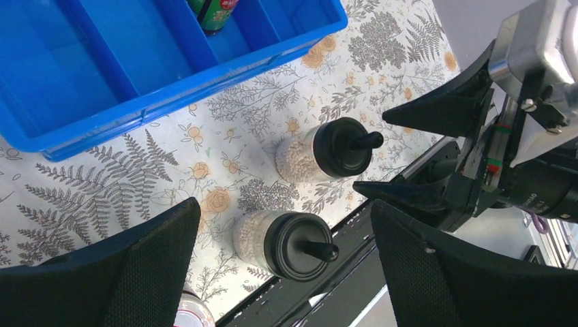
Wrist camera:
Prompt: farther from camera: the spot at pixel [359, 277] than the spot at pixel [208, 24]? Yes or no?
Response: yes

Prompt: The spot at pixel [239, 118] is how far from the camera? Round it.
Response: 0.36 m

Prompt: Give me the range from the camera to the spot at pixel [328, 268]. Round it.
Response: 0.40 m

